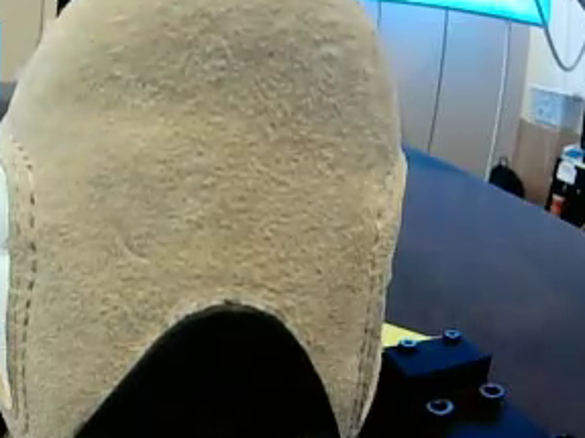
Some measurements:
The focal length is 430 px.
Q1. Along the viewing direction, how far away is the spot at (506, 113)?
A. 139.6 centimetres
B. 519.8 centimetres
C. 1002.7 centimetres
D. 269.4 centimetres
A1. D

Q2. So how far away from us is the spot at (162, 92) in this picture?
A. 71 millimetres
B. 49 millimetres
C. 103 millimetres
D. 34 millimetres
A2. B

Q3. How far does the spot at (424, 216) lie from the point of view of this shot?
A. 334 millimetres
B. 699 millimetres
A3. A

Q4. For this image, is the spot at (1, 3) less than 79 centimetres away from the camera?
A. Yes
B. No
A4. B

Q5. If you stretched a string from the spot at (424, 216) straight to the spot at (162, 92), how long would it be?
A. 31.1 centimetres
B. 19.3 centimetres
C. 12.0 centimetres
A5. A

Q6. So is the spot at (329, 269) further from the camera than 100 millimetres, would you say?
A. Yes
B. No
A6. B

